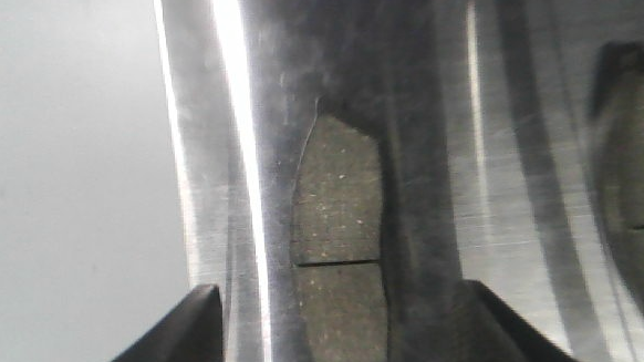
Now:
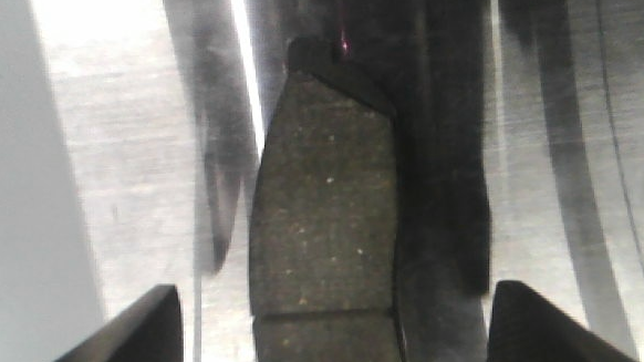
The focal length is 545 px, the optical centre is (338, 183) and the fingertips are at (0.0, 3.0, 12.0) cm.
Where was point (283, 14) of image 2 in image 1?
[314, 84]
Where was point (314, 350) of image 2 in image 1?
[330, 288]
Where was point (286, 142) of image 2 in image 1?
[315, 153]
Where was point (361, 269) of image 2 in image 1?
[360, 233]
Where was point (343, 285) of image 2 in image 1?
[349, 243]
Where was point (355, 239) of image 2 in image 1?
[356, 214]
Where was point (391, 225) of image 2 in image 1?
[378, 205]
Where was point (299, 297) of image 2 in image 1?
[321, 251]
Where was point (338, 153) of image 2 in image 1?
[346, 160]
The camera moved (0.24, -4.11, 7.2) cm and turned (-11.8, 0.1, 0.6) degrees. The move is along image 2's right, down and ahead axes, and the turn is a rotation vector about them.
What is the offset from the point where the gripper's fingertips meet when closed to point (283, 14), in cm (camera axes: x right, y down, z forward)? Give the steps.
Same point in image 1: (314, 84)
Lens distortion: small
With the camera's turn undone = (314, 84) rotated by (11.8, -0.1, -0.6) degrees = (310, -38)
Shift in y = -38 − 14 = -52 px
Pixels from centre = -38 − 183 = -221 px
Depth = (focal length × move down − pixels from centre × move ahead) ÷ shift = (545 × (-4.11) − (-221) × 7.2) ÷ (-52) = (-2239.95 − (-1591.2)) ÷ (-52) = -648.75 ÷ (-52) = 12.5 cm
Right of the camera = (x − centre x) × depth ÷ focal length = (283 − 338) × 12.5 ÷ 545 = -1.3 cm
Down from the camera = (y − centre y) × depth ÷ focal length = (14 − 183) × 12.5 ÷ 545 = -3.9 cm
From the fingertips = (right, down, depth) − fingertips = (-1.3, -3.9, 12.5) − (0.0, 3.0, 12.0) = (-1.3, -6.9, 0.5) cm
If I closed now, would that point be between the fingertips? no
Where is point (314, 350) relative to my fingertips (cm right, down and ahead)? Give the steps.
Same point in image 1: (330, 288)
Lens distortion: small
With the camera's turn undone = (330, 288) rotated by (11.8, -0.1, -0.6) degrees = (330, 175)
Shift in y = 175 − 350 = -175 px
Pixels from centre = 175 − 183 = -8 px
Depth = (focal length × move down − pixels from centre × move ahead) ÷ shift = (545 × (-4.11) − (-8) × 7.2) ÷ (-175) = (-2239.95 − (-57.6)) ÷ (-175) = -2182.35 ÷ (-175) = 12.5 cm
Right of the camera = (x − centre x) × depth ÷ focal length = (314 − 338) × 12.5 ÷ 545 = -0.6 cm
Down from the camera = (y − centre y) × depth ÷ focal length = (350 − 183) × 12.5 ÷ 545 = 3.8 cm
From the fingertips = (right, down, depth) − fingertips = (-0.6, 3.8, 12.5) − (0.0, 3.0, 12.0) = (-0.6, 0.8, 0.5) cm
If I closed now, would that point be between the fingertips? yes
